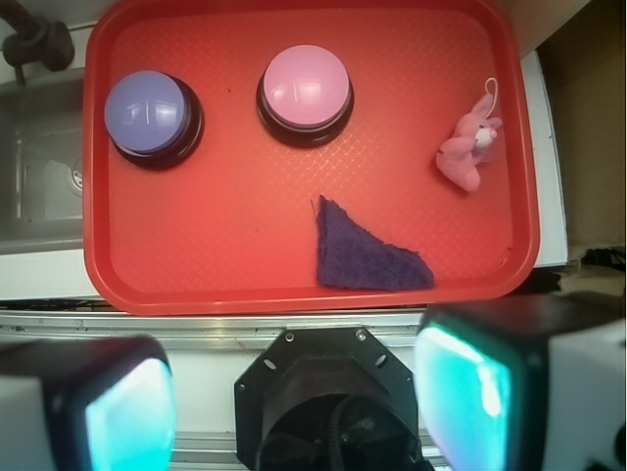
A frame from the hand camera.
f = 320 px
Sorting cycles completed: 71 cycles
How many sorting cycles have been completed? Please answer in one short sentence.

A total of 71 sorting cycles have been completed.

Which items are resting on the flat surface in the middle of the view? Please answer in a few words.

Two domed buttons, a plush toy and a cloth

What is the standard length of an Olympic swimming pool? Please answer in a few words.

Fifty metres

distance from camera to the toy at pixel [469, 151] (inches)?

The distance from the camera to the toy at pixel [469, 151] is 10.9 inches.

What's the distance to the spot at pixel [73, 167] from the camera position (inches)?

The distance from the camera to the spot at pixel [73, 167] is 11.7 inches.

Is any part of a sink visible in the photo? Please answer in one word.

Yes

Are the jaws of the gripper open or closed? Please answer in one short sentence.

The jaws of the gripper are open.

